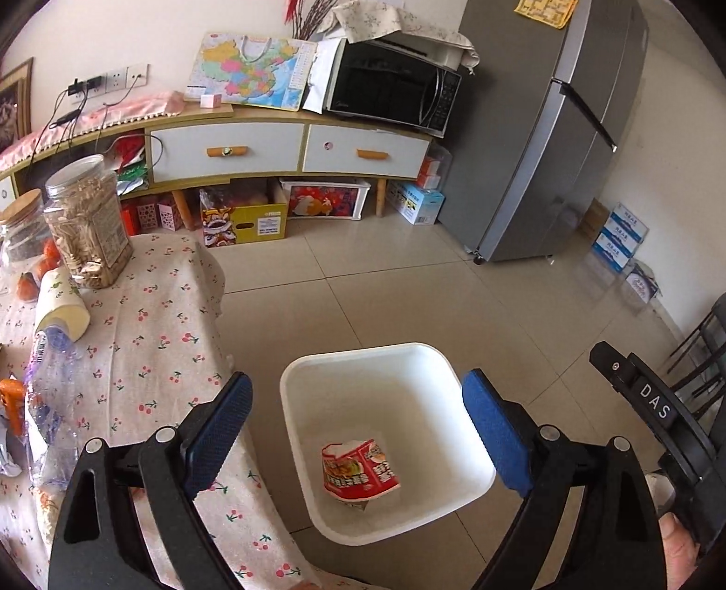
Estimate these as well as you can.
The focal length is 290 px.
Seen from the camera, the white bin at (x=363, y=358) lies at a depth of 35.5 centimetres.
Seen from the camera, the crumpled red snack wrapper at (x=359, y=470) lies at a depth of 35.9 centimetres.
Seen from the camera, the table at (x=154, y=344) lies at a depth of 23.1 centimetres.
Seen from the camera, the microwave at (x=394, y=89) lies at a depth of 73.1 centimetres.
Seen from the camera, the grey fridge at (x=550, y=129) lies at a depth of 68.5 centimetres.
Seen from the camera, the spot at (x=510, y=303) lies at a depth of 98.9 centimetres.
